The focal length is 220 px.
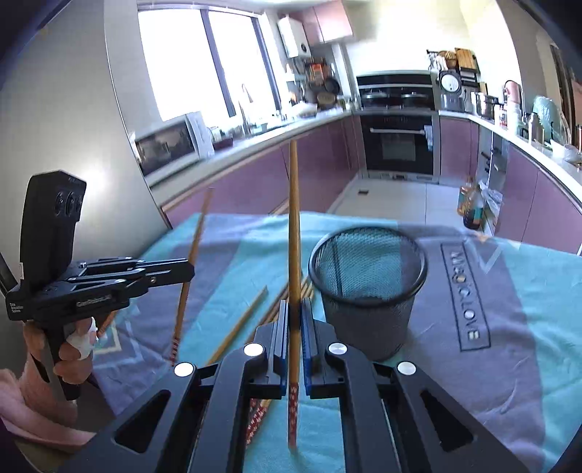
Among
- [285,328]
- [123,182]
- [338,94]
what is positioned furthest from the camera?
[338,94]

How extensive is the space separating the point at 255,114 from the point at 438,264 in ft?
5.868

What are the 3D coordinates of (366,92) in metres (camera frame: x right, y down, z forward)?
(0.854, -1.844, 1.998)

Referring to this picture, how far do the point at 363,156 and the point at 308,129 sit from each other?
113.2 cm

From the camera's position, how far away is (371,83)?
6.307ft

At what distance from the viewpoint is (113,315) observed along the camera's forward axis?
31.0 cm

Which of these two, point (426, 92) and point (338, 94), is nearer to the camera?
point (426, 92)

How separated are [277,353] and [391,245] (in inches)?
5.45

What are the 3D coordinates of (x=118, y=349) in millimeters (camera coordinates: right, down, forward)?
(-273, 152, 245)

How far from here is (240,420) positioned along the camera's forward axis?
4.9cm

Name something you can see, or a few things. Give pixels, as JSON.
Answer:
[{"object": "mesh pen cup", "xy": [367, 291]}]

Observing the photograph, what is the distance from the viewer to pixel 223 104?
1496 mm

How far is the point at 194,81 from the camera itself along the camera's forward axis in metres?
1.192

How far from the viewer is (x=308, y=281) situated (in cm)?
28.2

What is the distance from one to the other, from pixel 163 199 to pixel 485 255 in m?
0.832

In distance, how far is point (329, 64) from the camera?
204.8 centimetres

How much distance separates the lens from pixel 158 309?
12.00 inches

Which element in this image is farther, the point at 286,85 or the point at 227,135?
the point at 286,85
